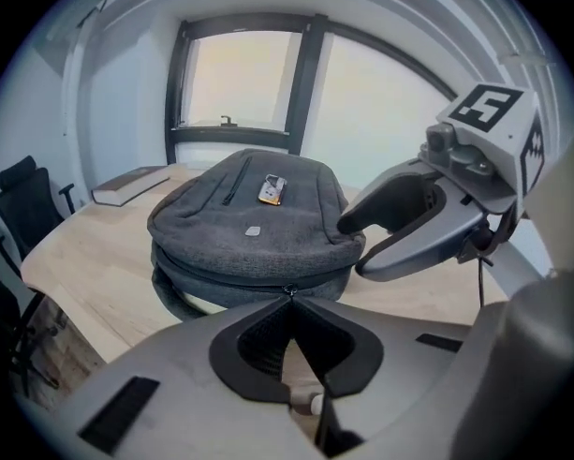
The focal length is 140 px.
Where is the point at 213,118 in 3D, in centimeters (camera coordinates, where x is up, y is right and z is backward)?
(75.9, -50.5, -74.7)

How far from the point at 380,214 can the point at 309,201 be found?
0.157 meters

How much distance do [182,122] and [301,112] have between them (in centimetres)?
83.8

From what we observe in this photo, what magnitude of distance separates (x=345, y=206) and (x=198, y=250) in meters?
0.251

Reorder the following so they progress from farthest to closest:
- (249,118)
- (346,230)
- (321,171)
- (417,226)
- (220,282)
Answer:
(249,118) → (321,171) → (346,230) → (220,282) → (417,226)

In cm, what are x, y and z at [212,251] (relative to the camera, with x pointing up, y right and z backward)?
(-1.8, -6.1, -10.7)

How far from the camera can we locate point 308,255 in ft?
0.372

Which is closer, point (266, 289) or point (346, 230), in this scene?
point (266, 289)

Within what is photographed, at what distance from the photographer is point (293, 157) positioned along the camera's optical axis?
0.360m

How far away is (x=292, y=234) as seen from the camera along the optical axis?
0.186 metres

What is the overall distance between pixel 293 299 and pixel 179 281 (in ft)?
0.348

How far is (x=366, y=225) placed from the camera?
13.6cm

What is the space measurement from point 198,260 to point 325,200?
24.8 cm

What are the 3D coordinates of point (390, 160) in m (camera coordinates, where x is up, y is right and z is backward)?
(0.495, 0.745, -0.817)

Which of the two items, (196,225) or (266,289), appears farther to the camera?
(196,225)

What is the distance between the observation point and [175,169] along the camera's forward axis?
49.7 centimetres

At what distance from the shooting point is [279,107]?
71.8cm

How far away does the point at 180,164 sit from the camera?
57.1cm

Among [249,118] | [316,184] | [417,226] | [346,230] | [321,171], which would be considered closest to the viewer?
[417,226]

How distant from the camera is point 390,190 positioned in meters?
0.116

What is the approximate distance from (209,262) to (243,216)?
4.71 inches

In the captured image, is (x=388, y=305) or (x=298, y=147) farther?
(x=298, y=147)

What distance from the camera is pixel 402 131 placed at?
0.698 metres
